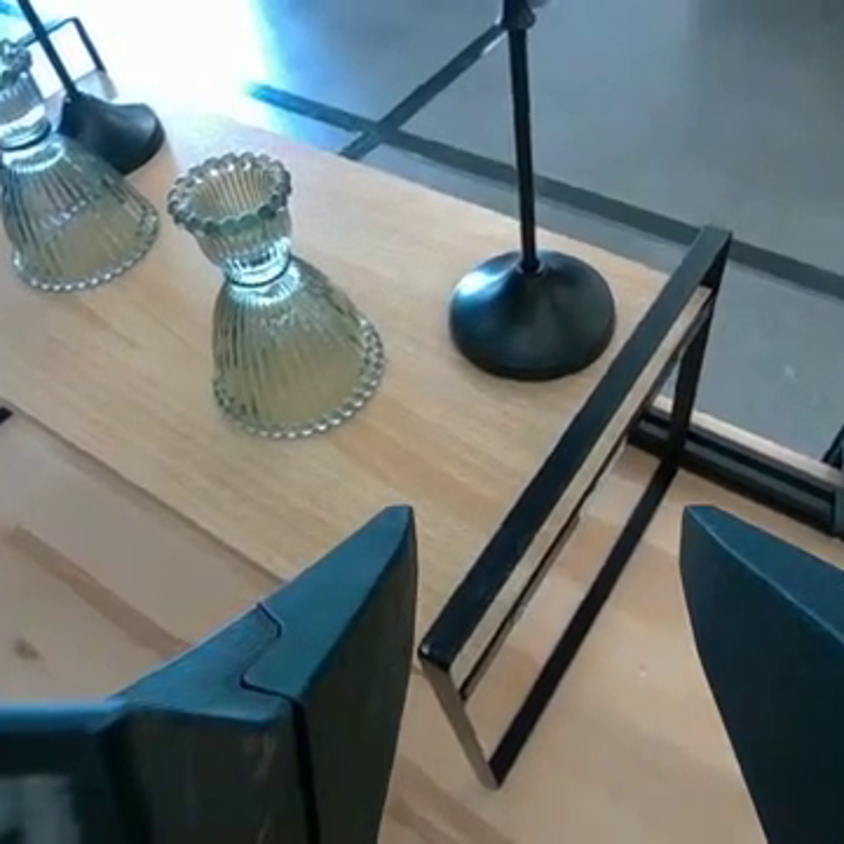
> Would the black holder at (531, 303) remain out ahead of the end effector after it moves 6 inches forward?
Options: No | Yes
Yes
